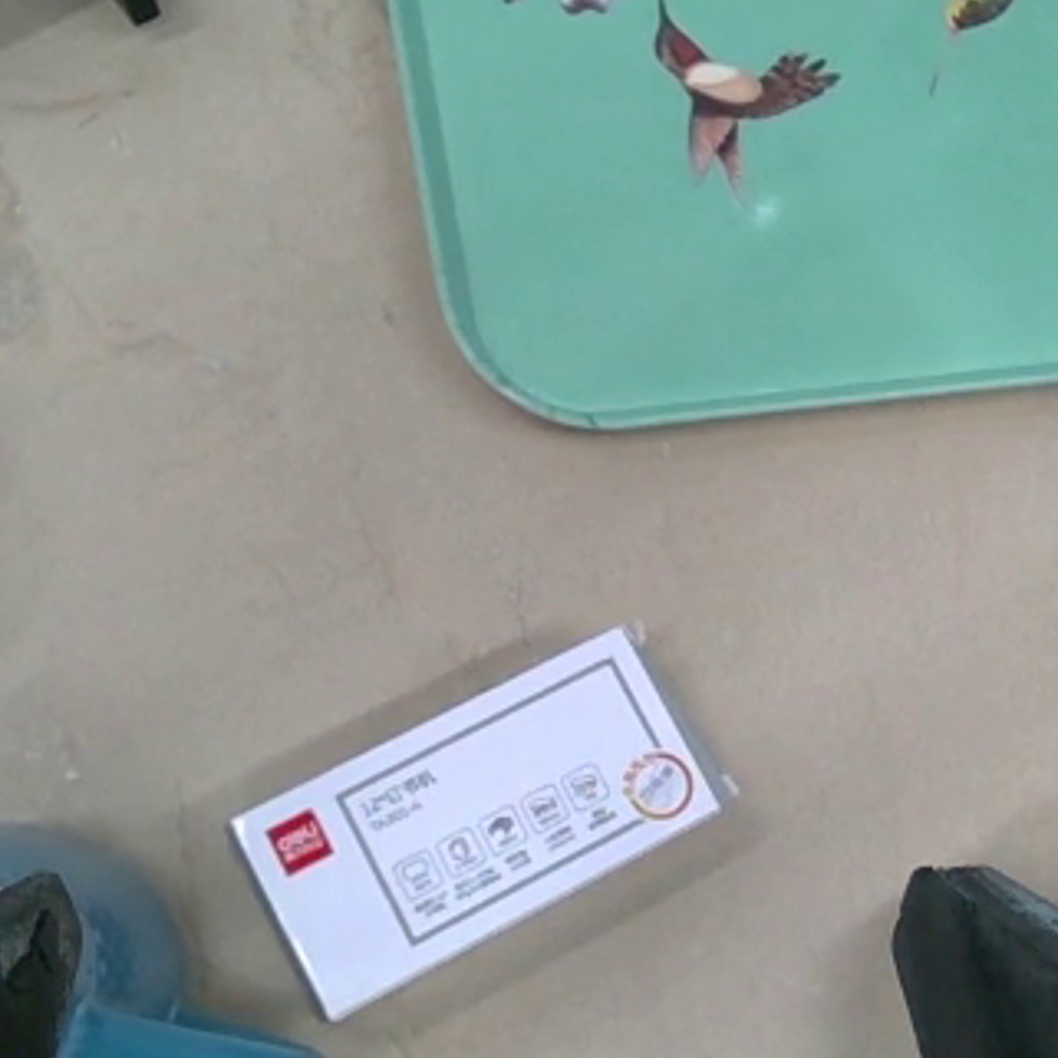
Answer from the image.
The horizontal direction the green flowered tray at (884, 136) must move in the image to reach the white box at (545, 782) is left.
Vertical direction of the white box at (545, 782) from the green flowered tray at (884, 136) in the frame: down
